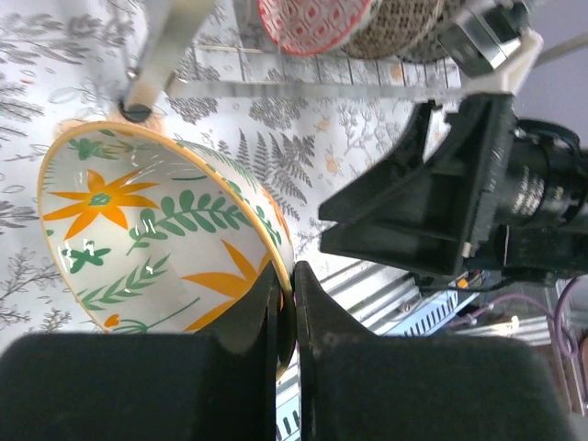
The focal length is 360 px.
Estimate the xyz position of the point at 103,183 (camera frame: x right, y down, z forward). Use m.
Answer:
(-0.082, -0.018, 0.150)

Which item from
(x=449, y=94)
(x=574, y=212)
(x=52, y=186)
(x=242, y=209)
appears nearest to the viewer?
(x=242, y=209)

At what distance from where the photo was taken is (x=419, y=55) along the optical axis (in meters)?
0.345

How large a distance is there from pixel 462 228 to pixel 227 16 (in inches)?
11.00

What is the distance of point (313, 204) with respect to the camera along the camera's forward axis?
36.5 cm

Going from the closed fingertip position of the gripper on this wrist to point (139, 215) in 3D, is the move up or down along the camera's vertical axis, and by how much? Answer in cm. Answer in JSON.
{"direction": "up", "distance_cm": 2.3}

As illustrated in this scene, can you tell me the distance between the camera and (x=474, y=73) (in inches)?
8.65

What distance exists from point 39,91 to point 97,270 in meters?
0.165

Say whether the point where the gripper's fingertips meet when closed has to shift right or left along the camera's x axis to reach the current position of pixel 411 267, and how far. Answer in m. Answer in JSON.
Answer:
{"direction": "right", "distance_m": 0.071}

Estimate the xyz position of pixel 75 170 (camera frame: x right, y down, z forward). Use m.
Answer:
(-0.087, -0.022, 0.139)

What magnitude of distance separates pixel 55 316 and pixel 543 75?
0.757 metres

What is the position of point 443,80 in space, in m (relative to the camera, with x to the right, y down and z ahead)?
(0.207, -0.204, 0.496)

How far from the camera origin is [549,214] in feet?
0.721

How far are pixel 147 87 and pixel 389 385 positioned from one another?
254mm

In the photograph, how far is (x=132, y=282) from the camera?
170 millimetres

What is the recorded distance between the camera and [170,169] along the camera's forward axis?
5.85 inches

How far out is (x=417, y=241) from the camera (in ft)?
0.688

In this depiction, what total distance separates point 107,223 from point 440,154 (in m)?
0.168

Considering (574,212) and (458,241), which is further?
(574,212)

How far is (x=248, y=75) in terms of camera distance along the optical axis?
1.092 ft

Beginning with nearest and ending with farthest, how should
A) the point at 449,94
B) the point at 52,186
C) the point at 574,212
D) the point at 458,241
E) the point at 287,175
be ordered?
the point at 52,186 < the point at 458,241 < the point at 574,212 < the point at 287,175 < the point at 449,94

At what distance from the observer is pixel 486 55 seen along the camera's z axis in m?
0.207

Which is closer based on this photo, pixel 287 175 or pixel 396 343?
pixel 396 343

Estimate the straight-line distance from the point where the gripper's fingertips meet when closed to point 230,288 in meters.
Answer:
0.036

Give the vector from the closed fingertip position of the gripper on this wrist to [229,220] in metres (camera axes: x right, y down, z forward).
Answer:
(-0.026, -0.021, 0.009)

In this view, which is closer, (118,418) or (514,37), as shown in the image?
(118,418)

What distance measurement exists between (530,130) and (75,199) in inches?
10.37
